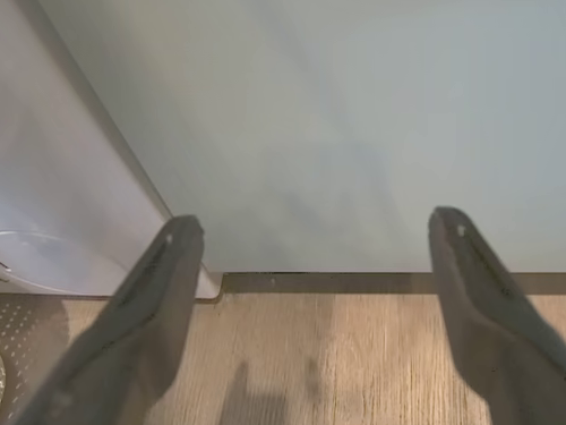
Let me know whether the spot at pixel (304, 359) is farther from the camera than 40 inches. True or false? False.
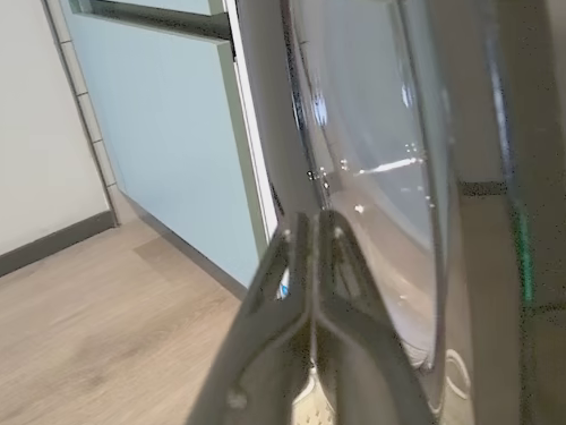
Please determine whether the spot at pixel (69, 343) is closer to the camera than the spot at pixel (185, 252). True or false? True.
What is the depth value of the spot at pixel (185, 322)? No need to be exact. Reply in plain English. Estimated at 37 inches.
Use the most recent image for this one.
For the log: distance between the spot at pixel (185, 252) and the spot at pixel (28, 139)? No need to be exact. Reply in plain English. It comes to 14 inches.
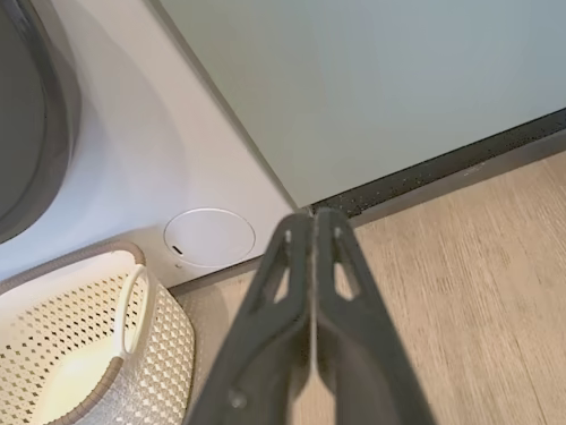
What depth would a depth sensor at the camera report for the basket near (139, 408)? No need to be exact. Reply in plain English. 22 inches or so.
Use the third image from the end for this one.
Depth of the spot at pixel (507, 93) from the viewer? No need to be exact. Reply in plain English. Maybe 9 inches.
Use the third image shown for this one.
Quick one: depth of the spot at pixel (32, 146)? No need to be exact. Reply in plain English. I'd estimate 20 inches.
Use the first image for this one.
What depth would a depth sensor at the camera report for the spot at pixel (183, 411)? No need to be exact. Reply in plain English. I'd say 18 inches.
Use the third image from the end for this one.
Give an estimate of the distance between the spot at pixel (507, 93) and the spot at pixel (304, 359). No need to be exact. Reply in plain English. Looks like 12 inches.
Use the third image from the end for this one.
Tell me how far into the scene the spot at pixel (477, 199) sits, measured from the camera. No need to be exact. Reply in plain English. Close to 11 inches.
